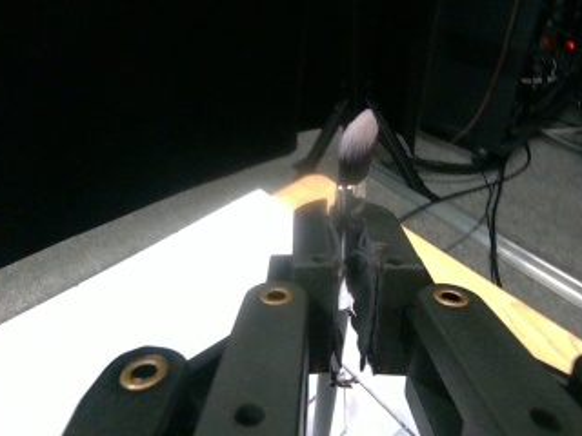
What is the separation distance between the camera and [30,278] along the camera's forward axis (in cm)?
131.2

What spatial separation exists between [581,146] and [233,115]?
1390 millimetres

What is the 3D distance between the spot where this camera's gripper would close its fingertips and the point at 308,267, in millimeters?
36

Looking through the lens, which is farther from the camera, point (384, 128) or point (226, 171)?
point (384, 128)

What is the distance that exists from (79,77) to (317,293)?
1.009 metres

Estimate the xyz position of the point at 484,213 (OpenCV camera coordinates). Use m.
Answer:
(0.671, -0.016, 1.349)

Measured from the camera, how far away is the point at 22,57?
809 millimetres

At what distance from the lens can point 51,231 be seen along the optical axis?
1.080m

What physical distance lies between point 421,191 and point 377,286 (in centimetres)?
143.5

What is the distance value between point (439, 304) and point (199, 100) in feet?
3.761

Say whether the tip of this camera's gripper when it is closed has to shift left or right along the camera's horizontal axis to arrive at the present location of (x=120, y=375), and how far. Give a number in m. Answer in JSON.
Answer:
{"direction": "left", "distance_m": 0.036}

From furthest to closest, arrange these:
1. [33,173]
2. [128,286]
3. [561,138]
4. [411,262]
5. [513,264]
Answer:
[561,138] → [513,264] → [33,173] → [128,286] → [411,262]

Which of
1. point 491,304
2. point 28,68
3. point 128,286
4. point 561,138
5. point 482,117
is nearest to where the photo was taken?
point 491,304

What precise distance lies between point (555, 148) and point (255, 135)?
4.012 ft

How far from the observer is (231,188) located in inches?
62.32

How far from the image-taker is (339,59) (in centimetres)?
137.3

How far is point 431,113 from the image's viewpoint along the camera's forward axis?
155.9cm

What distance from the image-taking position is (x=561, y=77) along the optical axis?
1.471 metres

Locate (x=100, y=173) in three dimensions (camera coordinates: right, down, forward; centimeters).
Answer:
(-50.3, -11.8, 105.9)

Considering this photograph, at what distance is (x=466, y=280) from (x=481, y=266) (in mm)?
868

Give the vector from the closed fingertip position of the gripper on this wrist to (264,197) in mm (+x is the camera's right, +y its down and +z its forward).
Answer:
(-46, -34, 413)

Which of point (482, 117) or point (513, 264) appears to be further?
point (482, 117)

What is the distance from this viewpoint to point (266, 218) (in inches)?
19.51

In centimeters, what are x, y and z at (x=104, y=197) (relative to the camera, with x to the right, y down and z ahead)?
(-51.7, -5.8, 110.9)

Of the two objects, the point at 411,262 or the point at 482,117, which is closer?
the point at 411,262

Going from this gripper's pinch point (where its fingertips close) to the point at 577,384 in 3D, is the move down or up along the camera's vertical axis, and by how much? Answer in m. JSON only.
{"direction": "down", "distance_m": 0.017}

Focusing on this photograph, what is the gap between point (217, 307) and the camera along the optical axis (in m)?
0.402
